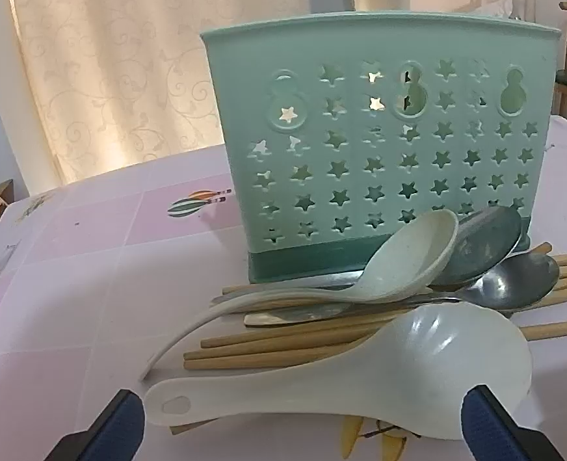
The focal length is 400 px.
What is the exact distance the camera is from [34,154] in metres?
1.183

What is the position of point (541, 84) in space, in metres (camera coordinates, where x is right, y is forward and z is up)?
(0.131, 0.166, 0.081)

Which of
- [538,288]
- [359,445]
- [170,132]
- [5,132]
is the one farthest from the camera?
[170,132]

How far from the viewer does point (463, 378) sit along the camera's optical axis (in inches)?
5.51

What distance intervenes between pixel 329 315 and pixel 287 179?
7.1cm

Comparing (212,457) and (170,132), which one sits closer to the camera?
(212,457)

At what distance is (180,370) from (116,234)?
0.172 metres

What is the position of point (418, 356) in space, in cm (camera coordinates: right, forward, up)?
(5.5, 14.9, -5.0)

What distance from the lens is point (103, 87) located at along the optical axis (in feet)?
4.023

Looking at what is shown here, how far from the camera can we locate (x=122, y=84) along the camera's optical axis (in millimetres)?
1220

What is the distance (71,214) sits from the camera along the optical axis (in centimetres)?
36.7

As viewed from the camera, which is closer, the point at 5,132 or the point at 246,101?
the point at 246,101

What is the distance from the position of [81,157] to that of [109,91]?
28.2cm

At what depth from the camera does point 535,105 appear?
17.3 centimetres

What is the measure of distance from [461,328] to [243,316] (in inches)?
4.46

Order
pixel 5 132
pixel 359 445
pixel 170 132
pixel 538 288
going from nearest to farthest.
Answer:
1. pixel 359 445
2. pixel 538 288
3. pixel 5 132
4. pixel 170 132

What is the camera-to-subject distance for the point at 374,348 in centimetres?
15.8

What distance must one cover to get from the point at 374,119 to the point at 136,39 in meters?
1.241

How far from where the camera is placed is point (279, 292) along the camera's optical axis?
21.2cm

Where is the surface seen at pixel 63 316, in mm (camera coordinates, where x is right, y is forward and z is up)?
(-148, 233, -53)

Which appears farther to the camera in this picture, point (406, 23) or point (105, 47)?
point (105, 47)

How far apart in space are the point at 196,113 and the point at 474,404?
1.344m

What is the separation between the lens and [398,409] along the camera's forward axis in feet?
0.463
